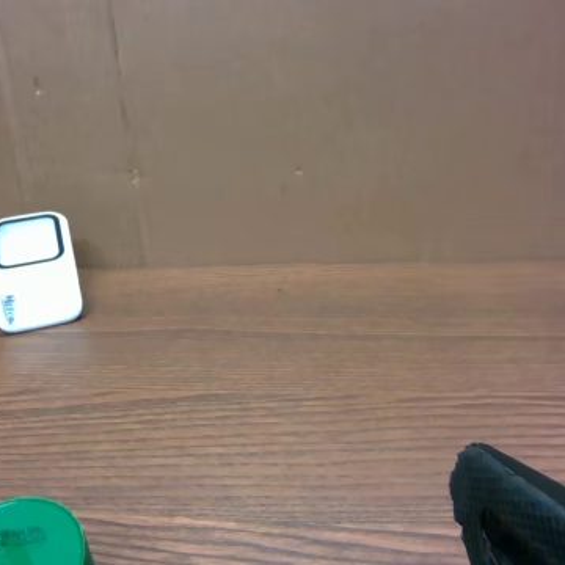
Which way is the green lid from the gripper, left or right?
Answer:
left
What is the vertical displacement of the green lid from the gripper axis in the gripper frame (centimetres)?
Answer:
down: 10.9 cm
Robot, how far forward along the gripper's pointing direction is the green lid from your fingertips (centimetres)?
Answer:
7.3 cm
